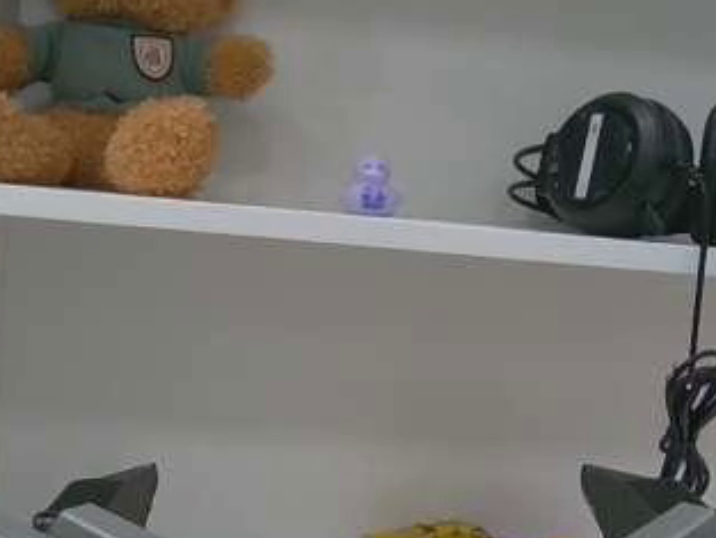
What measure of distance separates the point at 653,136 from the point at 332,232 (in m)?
0.219

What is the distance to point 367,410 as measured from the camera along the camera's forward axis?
2.627 ft

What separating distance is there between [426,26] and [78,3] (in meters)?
0.292

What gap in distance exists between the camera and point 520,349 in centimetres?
80.8

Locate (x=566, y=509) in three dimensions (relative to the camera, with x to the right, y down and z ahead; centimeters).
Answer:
(19.1, 22.1, 82.5)

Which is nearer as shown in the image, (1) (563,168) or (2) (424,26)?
(1) (563,168)

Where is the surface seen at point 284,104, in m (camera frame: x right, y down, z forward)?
(-0.064, -0.142, 0.776)

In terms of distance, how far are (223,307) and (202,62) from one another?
215 millimetres

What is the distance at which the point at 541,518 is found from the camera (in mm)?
825

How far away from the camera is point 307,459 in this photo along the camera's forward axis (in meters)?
0.800

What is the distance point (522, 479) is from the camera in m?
0.819

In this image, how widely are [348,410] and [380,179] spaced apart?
255 millimetres

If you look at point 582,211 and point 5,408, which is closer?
point 582,211

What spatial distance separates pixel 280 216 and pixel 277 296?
0.807 ft

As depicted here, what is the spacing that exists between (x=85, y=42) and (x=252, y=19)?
0.160m

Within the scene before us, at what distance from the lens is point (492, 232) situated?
1.839ft

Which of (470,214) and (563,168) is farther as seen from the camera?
(470,214)

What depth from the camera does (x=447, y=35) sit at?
0.783 m

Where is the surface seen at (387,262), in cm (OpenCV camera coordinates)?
(2.6, -0.6, 78.9)

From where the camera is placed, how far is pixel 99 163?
0.634 m

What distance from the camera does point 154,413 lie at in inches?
30.89
